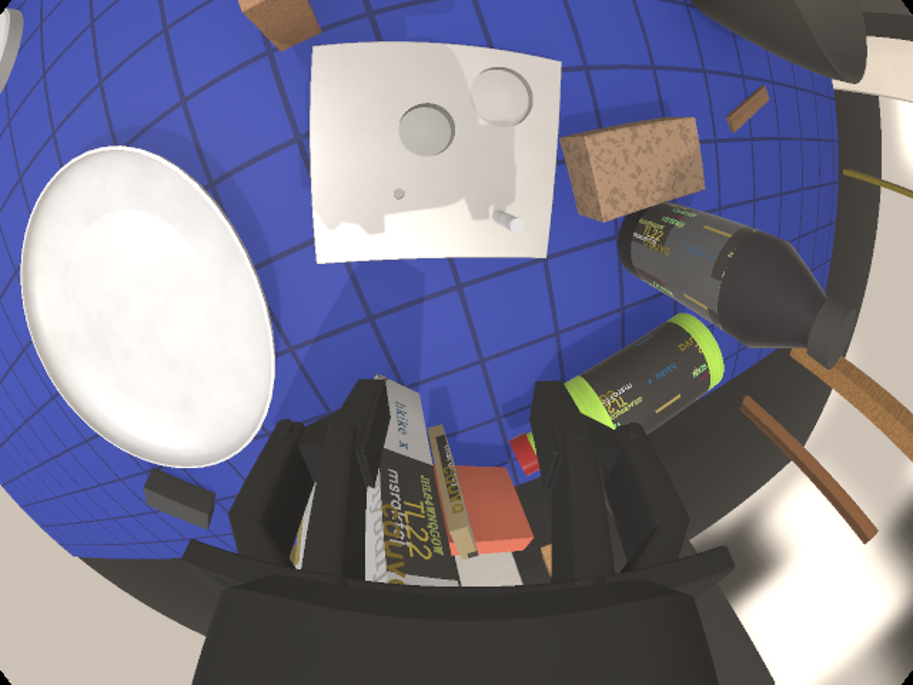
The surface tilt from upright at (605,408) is 37°.
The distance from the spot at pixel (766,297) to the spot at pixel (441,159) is 7 inches.
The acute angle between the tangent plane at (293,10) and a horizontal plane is 90°.
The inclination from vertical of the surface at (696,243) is 0°.
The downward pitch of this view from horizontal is 59°.
